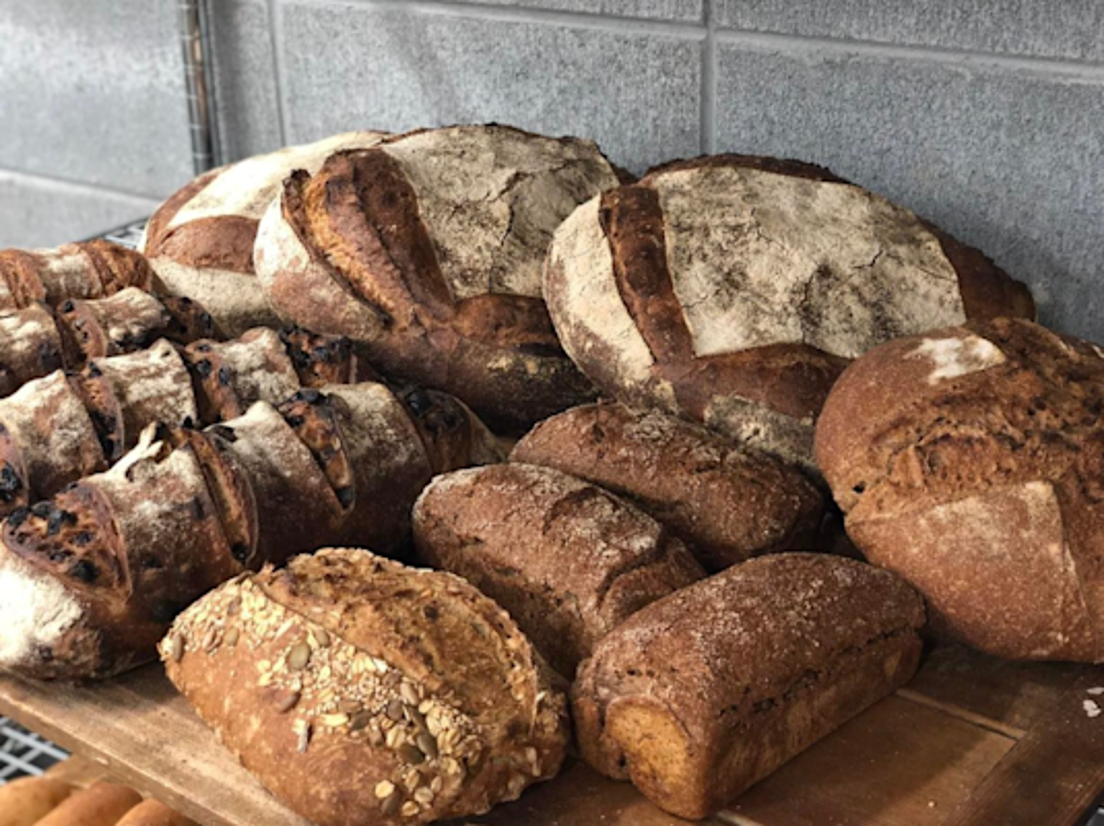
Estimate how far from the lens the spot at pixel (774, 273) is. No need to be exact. 1214 mm
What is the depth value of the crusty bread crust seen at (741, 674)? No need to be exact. 989 mm
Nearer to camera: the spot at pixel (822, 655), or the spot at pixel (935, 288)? The spot at pixel (822, 655)
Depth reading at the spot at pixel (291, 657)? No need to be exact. 991 mm
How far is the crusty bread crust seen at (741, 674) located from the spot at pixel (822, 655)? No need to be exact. 52 mm
